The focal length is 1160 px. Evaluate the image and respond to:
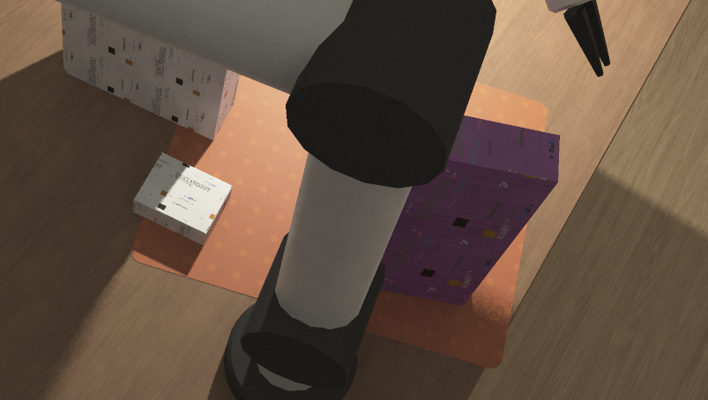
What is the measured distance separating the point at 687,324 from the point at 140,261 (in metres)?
1.342

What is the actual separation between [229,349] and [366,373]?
151 mm

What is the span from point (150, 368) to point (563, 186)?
0.528 metres

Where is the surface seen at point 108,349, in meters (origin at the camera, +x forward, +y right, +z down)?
(1.175, -0.249, 0.151)

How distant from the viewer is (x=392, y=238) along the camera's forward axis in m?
1.148

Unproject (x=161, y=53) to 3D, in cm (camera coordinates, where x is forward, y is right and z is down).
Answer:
(119.7, -19.8, -15.1)

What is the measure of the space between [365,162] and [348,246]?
15.3cm

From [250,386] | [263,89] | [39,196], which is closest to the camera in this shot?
[250,386]

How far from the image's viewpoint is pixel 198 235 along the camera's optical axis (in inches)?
48.39

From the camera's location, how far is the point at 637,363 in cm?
217.6

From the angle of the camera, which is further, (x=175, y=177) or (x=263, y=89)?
(x=263, y=89)

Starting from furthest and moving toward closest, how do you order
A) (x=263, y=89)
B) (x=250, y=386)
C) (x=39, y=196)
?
(x=263, y=89) > (x=39, y=196) > (x=250, y=386)

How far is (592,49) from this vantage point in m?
1.141

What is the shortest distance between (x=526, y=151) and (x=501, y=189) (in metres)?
0.042

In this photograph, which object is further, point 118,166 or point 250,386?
point 118,166

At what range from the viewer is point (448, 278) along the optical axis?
1.217 meters

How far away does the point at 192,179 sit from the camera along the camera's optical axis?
1245mm

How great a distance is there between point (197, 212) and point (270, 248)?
0.090 metres

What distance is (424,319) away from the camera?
125.9 cm

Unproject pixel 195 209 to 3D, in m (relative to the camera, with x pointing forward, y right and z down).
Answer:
(1.230, -0.168, 0.010)

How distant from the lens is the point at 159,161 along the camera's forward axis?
1.246m

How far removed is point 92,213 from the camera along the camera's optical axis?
1.238 meters

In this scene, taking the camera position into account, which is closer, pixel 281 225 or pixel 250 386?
pixel 250 386
